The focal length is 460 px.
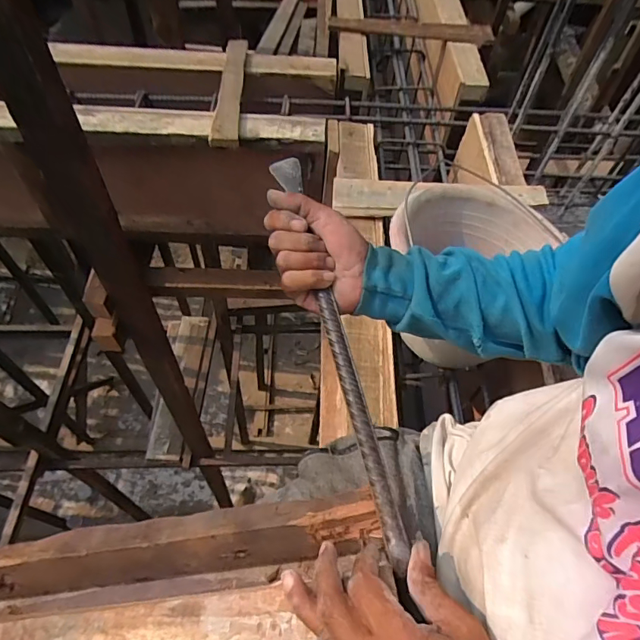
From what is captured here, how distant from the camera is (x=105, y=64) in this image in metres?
1.019

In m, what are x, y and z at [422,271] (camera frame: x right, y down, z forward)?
(0.092, -0.043, 0.409)

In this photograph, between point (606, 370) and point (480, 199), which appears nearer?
point (606, 370)

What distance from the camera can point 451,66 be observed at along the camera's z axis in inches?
43.03

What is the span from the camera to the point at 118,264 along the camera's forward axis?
1021 millimetres

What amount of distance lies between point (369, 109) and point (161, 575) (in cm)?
98.7

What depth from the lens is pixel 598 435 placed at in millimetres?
249

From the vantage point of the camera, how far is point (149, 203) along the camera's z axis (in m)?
1.094

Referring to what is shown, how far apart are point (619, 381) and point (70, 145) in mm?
787

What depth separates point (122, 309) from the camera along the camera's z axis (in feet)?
3.611

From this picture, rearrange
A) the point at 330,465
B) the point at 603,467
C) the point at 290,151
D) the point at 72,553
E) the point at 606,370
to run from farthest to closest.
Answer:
the point at 290,151
the point at 330,465
the point at 72,553
the point at 606,370
the point at 603,467

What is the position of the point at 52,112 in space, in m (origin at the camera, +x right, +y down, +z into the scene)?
(-0.388, -0.301, 0.663)

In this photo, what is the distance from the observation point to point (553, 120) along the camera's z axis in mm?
1032

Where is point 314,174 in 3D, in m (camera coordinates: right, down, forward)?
(-0.012, -0.305, 0.953)

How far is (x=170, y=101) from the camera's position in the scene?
103.9cm

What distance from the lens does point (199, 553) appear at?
368 mm

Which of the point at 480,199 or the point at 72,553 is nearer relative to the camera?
the point at 72,553

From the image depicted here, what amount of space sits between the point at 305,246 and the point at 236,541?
0.818 ft

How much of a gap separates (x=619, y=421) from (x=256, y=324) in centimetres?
235.6

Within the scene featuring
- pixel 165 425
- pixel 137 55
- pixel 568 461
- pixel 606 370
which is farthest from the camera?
pixel 165 425

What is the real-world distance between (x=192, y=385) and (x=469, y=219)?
180.7 centimetres

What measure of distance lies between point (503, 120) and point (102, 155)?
32.90 inches

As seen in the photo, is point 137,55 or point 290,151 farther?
point 137,55
